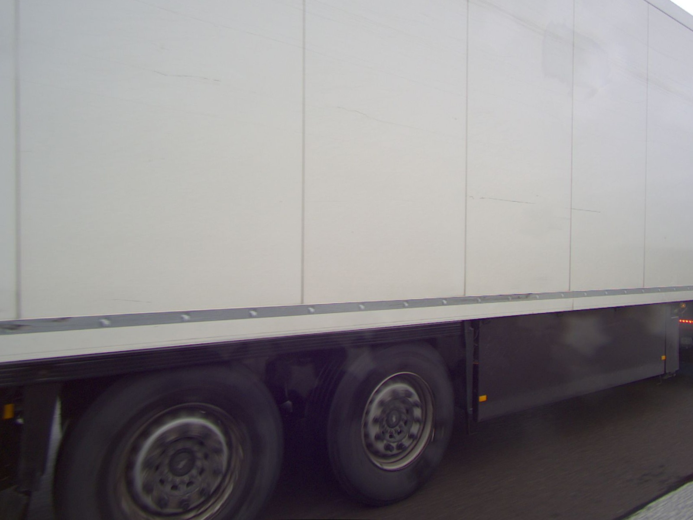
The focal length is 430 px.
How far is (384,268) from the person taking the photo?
8.10 feet

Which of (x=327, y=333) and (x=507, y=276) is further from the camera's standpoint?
(x=507, y=276)

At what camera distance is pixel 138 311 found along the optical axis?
1.79 m

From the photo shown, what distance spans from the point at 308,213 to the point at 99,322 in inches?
42.1

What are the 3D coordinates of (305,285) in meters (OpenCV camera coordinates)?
(-0.22, 0.13, 2.25)

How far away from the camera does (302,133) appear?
2194 millimetres

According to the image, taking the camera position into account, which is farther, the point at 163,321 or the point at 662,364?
the point at 662,364

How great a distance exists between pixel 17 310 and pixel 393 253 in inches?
71.2

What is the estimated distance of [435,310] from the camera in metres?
2.72

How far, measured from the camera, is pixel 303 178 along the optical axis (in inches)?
87.7

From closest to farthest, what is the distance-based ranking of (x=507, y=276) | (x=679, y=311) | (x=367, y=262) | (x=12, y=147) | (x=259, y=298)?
1. (x=12, y=147)
2. (x=259, y=298)
3. (x=367, y=262)
4. (x=507, y=276)
5. (x=679, y=311)

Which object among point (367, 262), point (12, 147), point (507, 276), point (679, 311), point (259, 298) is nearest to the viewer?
point (12, 147)

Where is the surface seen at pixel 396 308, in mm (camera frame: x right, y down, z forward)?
(293, 276, 2526)

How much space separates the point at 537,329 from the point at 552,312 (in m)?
0.23

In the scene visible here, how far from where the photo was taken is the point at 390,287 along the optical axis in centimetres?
245

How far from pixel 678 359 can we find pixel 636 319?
750 mm

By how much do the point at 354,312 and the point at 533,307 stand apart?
4.98 ft

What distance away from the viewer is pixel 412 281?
2.68 metres

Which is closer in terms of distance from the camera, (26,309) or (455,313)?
(26,309)

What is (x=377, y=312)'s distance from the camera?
246 cm

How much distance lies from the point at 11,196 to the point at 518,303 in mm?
3037

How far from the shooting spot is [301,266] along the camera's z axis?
2.23m

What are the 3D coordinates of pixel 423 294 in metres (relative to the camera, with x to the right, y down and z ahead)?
(0.49, 0.21, 2.71)
